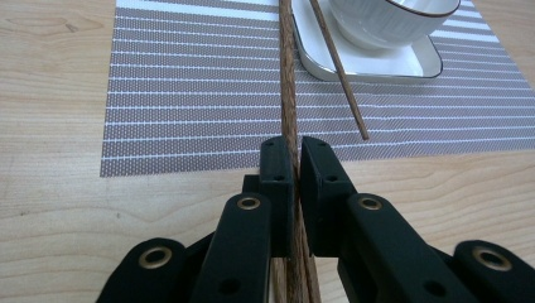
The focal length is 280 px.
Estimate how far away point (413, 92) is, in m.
0.267
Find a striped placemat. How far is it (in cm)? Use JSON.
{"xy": [193, 105], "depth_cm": 20.2}
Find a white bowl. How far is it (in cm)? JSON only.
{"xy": [380, 23], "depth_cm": 22.1}
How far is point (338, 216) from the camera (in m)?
0.079
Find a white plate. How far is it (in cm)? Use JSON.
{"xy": [409, 65], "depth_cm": 28.1}
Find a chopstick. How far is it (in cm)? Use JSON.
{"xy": [341, 72], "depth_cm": 22.1}
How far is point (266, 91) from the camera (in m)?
0.224
